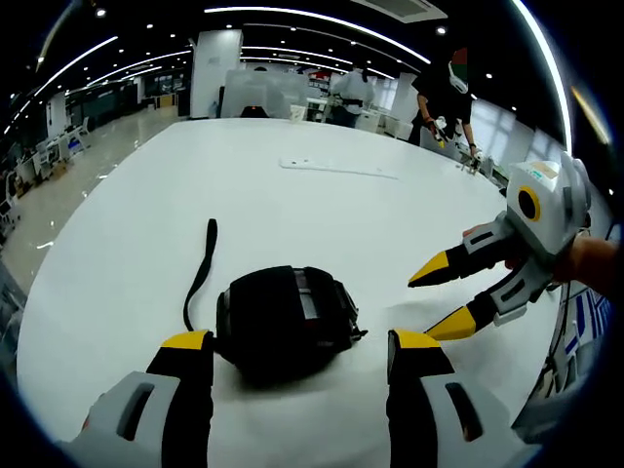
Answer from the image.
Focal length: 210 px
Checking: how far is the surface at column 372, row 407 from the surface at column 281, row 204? 12 inches
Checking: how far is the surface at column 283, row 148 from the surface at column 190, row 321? 20 inches
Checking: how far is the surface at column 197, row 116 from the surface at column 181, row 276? 208 inches
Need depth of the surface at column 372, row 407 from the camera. 5 inches
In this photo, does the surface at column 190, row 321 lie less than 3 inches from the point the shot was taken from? no
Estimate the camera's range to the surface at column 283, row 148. 21 inches
